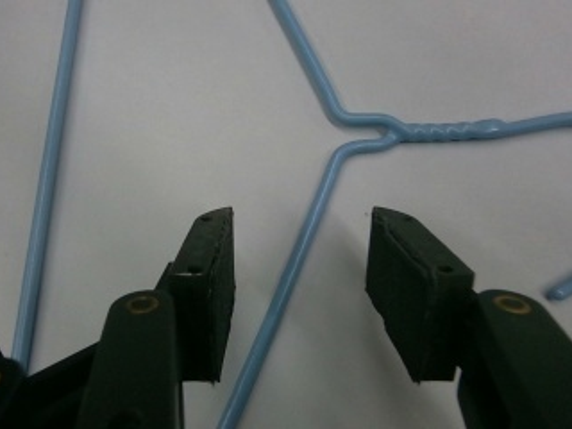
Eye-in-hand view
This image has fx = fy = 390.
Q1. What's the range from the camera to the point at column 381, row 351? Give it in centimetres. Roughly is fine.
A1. Approximately 11 cm

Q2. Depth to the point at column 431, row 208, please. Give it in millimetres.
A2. Approximately 125 mm

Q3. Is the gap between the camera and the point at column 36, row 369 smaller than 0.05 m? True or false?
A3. False

